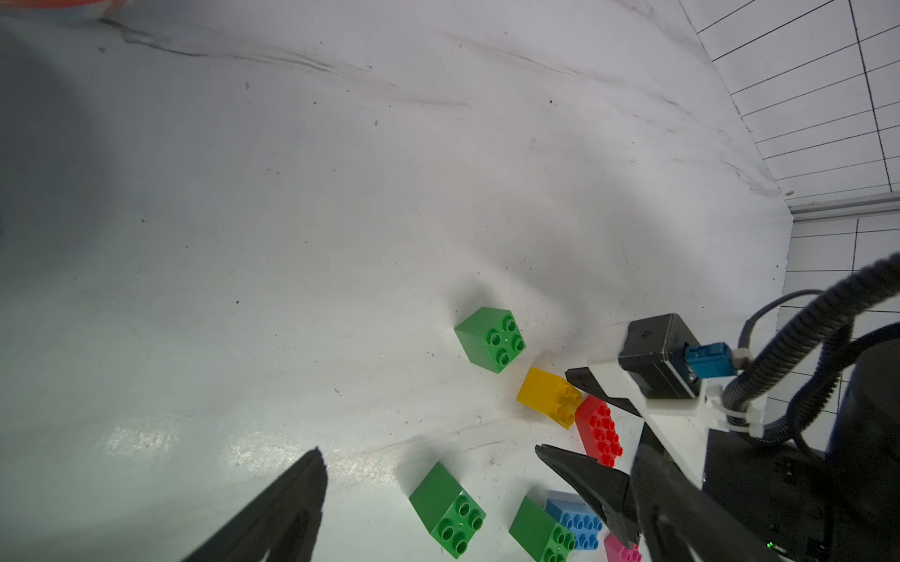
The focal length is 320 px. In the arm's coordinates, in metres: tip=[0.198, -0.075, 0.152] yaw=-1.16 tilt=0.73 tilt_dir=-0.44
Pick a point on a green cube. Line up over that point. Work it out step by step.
Green cube: at (451, 516)
Going straight down, the gripper lands at: (349, 362)
Error right in the picture: about 0.055 m
Error up in the picture: about -0.095 m
Picture right, in the arm's axes = (cos(yaw), sin(yaw)) = (cos(-1.16), sin(-1.16)) = (0.399, -0.917)
Picture up, in the arm's axes = (-sin(yaw), cos(yaw)) = (0.917, 0.399)
Move = error right * picture right + error up * picture up = 0.055 * (0.399, -0.917) + (-0.095) * (0.917, 0.399) = (-0.065, -0.088) m
Goal = tip + move = (0.198, -0.075) + (-0.065, -0.088) = (0.133, -0.163) m
Distance to move = sqrt((-0.065)^2 + (-0.088)^2) = 0.109 m
Lined up before moving (within 0.02 m)? 0.109 >= 0.02, so no
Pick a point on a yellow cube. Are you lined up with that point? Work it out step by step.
Yellow cube: at (548, 395)
Going straight down, the gripper lands at: (349, 362)
Error right in the picture: about 0.151 m
Error up in the picture: about -0.039 m
Picture right, in the arm's axes = (cos(yaw), sin(yaw)) = (cos(-1.16), sin(-1.16)) = (0.399, -0.917)
Picture up, in the arm's axes = (-sin(yaw), cos(yaw)) = (0.917, 0.399)
Move = error right * picture right + error up * picture up = 0.151 * (0.399, -0.917) + (-0.039) * (0.917, 0.399) = (0.024, -0.154) m
Goal = tip + move = (0.198, -0.075) + (0.024, -0.154) = (0.222, -0.229) m
Distance to move = sqrt(0.024^2 + (-0.154)^2) = 0.156 m
Lined up (within 0.02 m)? 0.156 >= 0.02, so no
